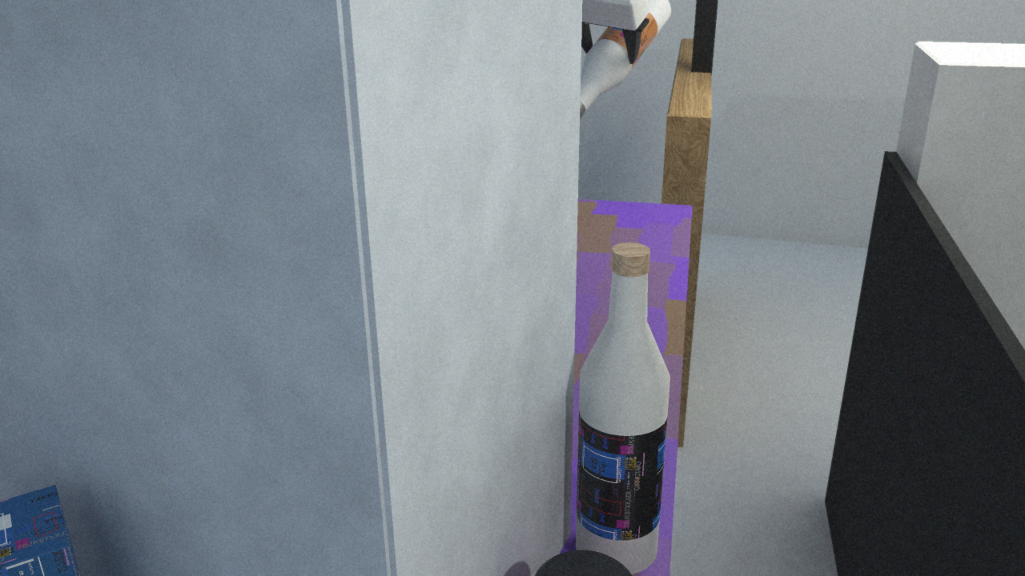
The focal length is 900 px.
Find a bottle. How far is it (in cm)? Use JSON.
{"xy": [623, 424], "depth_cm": 73.6}
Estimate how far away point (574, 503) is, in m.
0.896
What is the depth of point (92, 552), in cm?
64.0
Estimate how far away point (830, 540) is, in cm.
180.0
